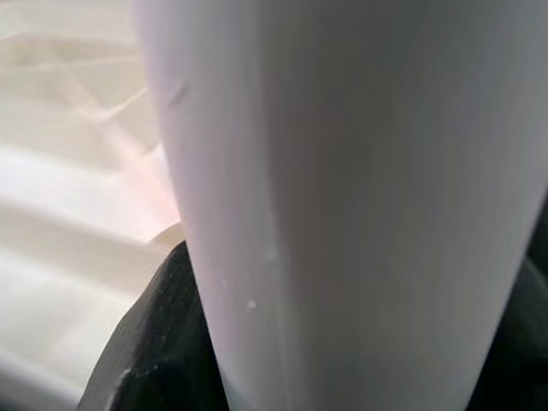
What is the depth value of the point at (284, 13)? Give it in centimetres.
approx. 4.4 cm
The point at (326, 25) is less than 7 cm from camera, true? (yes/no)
yes
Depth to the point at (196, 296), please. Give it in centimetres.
approx. 6.3 cm
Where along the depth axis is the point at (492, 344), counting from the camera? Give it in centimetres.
approx. 5.7 cm
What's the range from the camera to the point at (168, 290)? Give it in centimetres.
approx. 6.3 cm
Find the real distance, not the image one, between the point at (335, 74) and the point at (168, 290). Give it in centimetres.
approx. 3.8 cm
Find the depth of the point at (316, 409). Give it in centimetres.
approx. 5.6 cm
